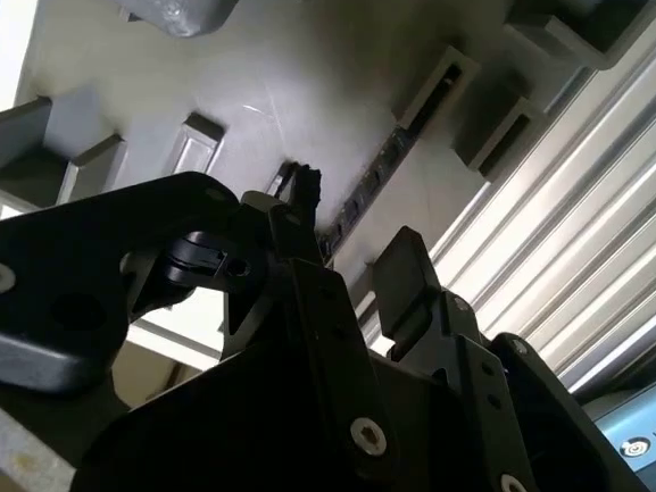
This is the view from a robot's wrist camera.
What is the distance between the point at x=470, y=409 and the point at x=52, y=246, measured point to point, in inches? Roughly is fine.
3 in
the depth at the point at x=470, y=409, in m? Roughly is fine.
0.08 m
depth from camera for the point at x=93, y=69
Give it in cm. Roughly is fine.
20 cm
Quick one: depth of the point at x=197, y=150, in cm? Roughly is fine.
20 cm
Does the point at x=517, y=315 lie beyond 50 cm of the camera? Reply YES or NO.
NO
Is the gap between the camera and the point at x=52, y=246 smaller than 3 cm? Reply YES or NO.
NO
